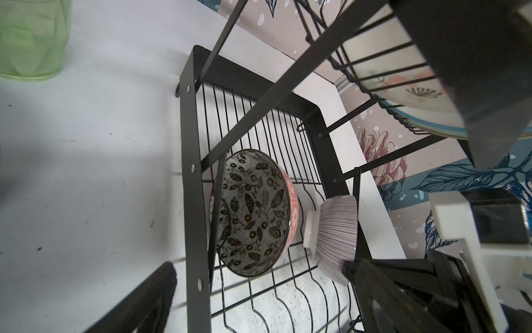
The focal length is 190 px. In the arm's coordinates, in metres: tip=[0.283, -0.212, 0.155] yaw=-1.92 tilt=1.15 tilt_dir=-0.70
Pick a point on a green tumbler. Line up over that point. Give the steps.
Green tumbler: pixel (43, 20)
Spot straight below the gripper: (200, 277)
Offset right in the image ≈ -0.157 m
Offset up in the image ≈ 0.158 m
Image right, in the arm's axes = (cos(yaw), sin(yaw)) = (cos(-1.92), sin(-1.92)) = (-0.342, -0.940)
Image up, in the arm's axes = (-sin(yaw), cos(yaw)) = (0.940, -0.342)
Move = offset right × image right + offset up × image up = -0.157 × (-0.342, -0.940) + 0.158 × (0.940, -0.342) = (0.202, 0.094) m
New position = tip + move = (0.283, -0.212) + (0.202, 0.094) = (0.485, -0.118) m
Length of the move = √(0.202² + 0.094²) = 0.223 m
Lined up already (within 0.02 m)? 0.223 ≥ 0.02, so no
